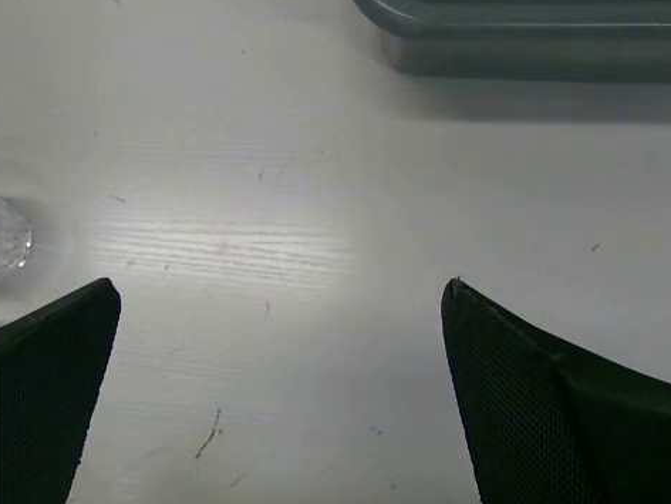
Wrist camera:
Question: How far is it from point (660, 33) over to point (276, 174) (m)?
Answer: 0.263

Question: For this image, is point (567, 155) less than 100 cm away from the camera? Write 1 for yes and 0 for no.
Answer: 1

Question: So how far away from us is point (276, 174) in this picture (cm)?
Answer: 43.4

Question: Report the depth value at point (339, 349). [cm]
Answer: 42.3

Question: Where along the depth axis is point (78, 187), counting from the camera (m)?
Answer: 0.431

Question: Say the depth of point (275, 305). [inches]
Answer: 16.7

